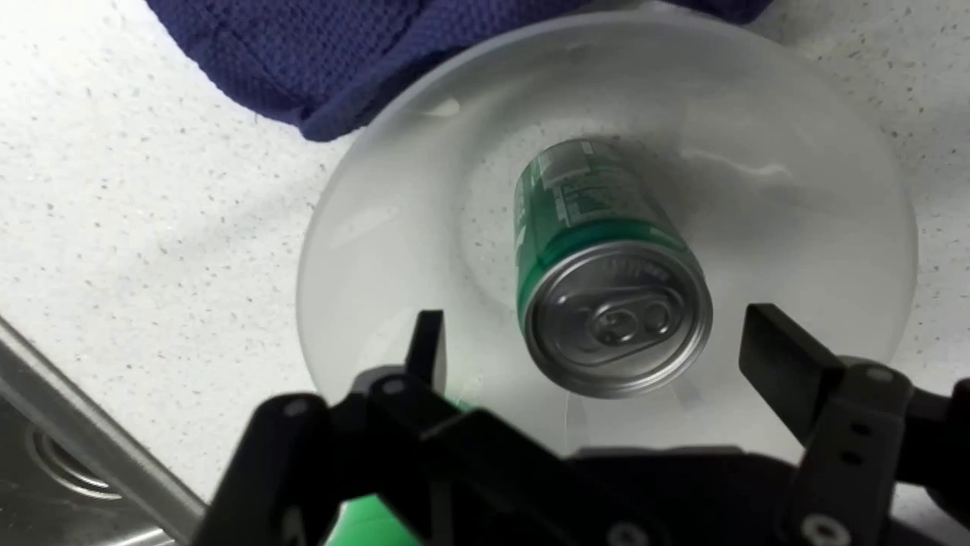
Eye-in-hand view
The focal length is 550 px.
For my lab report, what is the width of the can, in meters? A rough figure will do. Approx. 0.05 meters.
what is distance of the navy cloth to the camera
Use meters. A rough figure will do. Approx. 0.22 meters.
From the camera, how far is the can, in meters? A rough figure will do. Approx. 0.16 meters.
